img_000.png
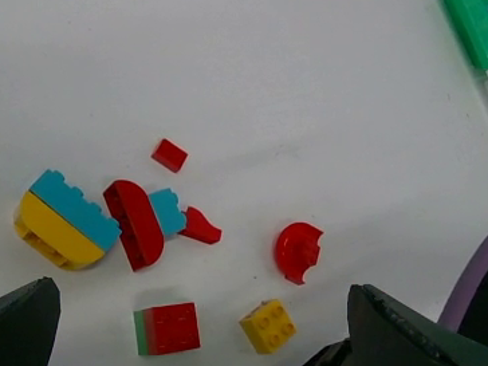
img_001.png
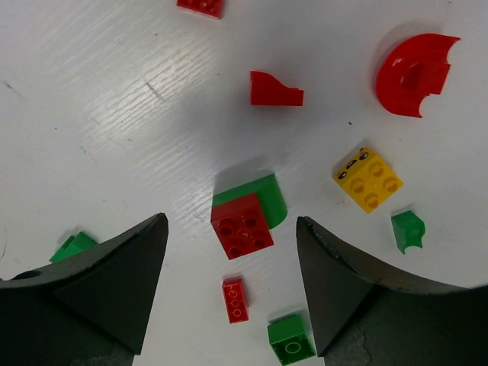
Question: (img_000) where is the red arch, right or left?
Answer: Left

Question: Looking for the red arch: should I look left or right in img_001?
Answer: Right

